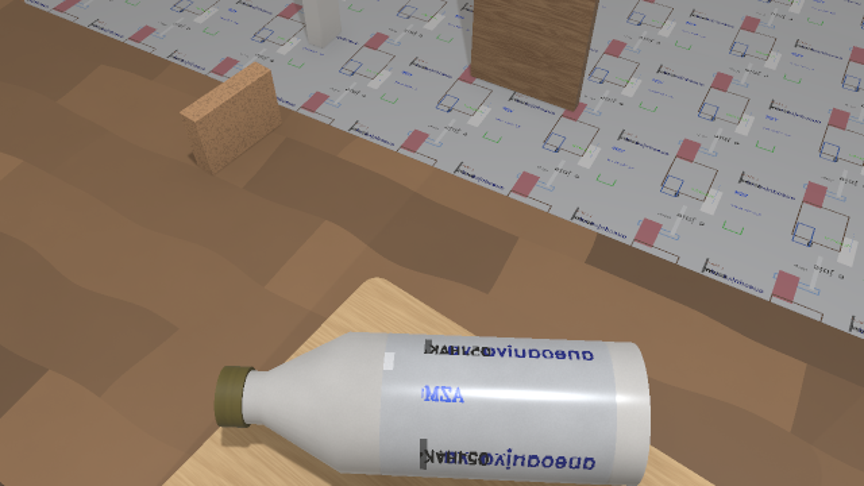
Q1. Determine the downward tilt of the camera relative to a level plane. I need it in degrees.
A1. 51°.

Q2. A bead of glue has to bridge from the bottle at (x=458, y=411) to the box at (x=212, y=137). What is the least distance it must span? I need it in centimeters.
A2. 18.1 centimeters.

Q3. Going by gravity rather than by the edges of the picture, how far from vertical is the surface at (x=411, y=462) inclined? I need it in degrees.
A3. 12°.

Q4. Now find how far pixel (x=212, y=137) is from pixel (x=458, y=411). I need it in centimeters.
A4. 27.3 centimeters.

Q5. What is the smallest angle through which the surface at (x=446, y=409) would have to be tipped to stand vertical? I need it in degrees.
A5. 60°.

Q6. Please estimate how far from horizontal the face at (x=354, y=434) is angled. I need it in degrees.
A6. 52°.

